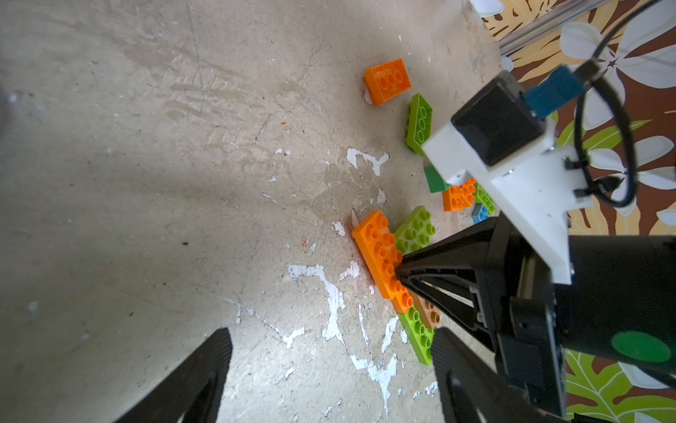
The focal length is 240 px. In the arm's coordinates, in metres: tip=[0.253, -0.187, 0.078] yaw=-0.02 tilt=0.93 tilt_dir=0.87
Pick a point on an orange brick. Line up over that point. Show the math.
Orange brick: at (374, 238)
Spot straight below the gripper: (264, 313)
Offset right in the image ≈ 0.080 m
Offset up in the image ≈ 0.046 m
Image right, in the arm's axes = (cos(yaw), sin(yaw)) = (cos(-0.02), sin(-0.02)) = (1.000, -0.020)
Image up, in the arm's axes = (-sin(yaw), cos(yaw)) = (0.020, 1.000)
Move = offset right · image right + offset up · image up = 0.080 · (1.000, -0.020) + 0.046 · (0.020, 1.000) = (0.081, 0.044) m
New position = tip + move = (0.253, -0.187) + (0.081, 0.044) = (0.334, -0.143) m
Length of the move = √(0.081² + 0.044²) = 0.092 m
Lined up before moving (within 0.02 m)? 0.092 ≥ 0.02, so no
